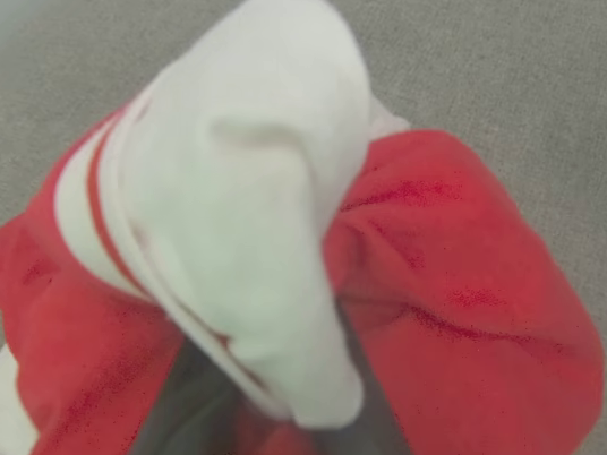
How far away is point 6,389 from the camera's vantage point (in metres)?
0.21

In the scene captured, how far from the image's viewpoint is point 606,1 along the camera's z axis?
332 mm

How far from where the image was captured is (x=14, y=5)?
539mm

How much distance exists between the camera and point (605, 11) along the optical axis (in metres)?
0.33

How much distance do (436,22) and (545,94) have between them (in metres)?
0.08

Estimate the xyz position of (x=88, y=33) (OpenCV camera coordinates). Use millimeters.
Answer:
(-132, -119, 344)

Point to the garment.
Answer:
(480, 325)

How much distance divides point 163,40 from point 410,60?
14.2 cm

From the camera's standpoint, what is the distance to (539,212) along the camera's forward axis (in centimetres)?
25.5

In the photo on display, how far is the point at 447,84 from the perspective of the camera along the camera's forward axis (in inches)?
11.66

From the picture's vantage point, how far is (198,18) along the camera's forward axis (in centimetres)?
33.6

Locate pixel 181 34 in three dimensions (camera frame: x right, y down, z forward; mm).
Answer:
(-72, -113, 330)

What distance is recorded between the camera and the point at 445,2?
0.33 m
